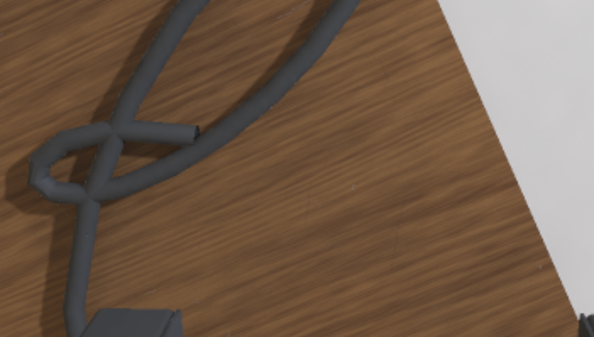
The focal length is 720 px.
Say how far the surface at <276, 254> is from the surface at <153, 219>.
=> 1.5 in
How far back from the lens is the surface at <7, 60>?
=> 8.5 in
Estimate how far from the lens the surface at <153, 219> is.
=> 8.9 in
